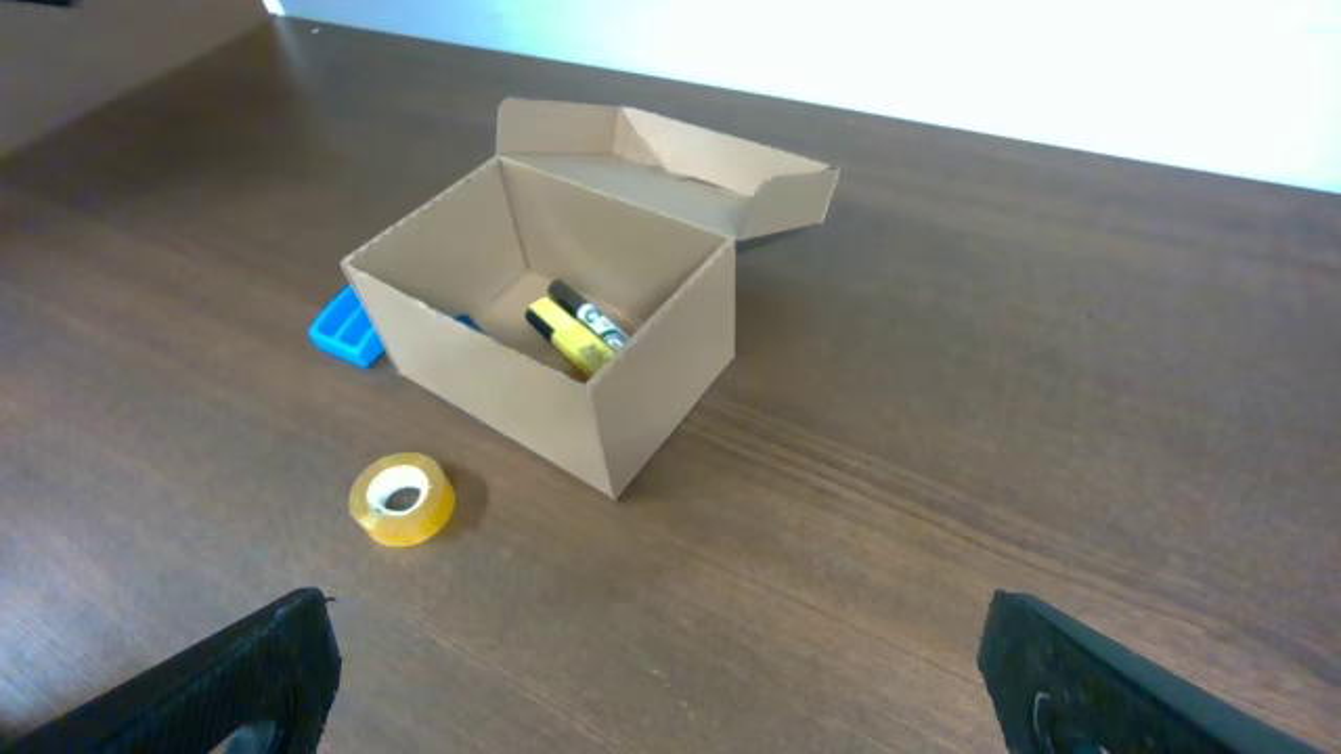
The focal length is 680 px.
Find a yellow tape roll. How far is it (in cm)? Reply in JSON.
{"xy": [403, 495], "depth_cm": 40.6}
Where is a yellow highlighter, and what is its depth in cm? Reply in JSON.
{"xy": [552, 321], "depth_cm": 48.2}
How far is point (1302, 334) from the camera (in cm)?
44.0
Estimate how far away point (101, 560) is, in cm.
40.0
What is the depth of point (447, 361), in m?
0.408
